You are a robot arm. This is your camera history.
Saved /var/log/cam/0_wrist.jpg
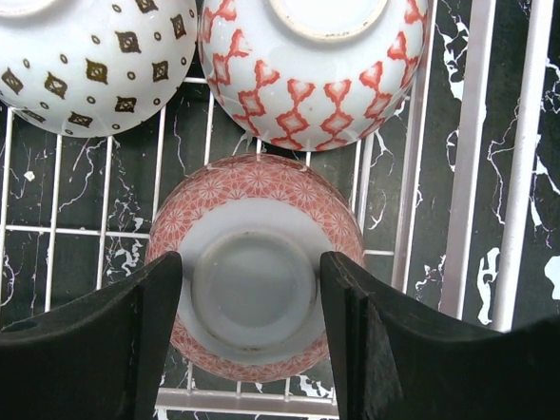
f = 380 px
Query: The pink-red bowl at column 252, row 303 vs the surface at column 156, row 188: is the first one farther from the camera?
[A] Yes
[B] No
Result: B
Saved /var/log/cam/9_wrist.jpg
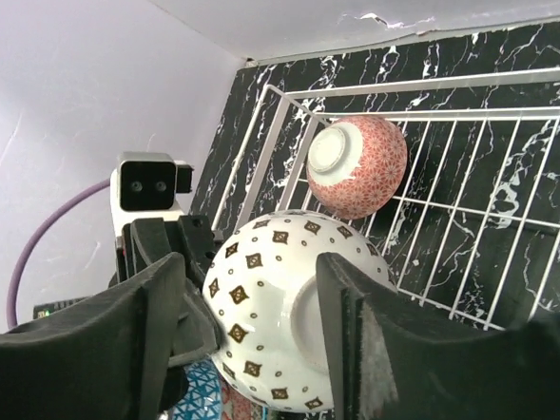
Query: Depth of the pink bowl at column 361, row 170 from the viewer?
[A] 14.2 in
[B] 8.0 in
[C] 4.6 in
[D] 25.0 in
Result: A
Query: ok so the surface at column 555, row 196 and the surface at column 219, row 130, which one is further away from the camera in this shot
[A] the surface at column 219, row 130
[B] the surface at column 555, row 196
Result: A
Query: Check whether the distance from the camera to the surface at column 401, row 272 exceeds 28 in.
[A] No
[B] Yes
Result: A
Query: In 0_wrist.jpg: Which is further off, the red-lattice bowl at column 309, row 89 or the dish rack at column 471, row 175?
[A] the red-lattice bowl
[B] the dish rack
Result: A
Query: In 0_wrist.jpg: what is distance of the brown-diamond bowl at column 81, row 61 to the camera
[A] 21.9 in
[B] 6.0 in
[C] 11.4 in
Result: B
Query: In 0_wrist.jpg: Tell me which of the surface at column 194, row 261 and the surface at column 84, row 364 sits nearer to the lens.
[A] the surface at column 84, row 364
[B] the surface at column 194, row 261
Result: A
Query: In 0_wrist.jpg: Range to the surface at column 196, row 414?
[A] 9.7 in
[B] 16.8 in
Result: A
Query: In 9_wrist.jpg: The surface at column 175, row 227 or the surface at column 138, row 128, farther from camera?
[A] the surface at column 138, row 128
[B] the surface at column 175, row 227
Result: A
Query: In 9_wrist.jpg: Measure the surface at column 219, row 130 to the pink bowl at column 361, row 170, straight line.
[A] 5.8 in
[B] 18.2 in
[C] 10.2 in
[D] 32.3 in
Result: B
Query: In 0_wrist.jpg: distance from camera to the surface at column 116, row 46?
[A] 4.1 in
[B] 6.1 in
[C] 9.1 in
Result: B
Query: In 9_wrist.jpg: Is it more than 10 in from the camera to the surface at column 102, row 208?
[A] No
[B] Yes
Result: B
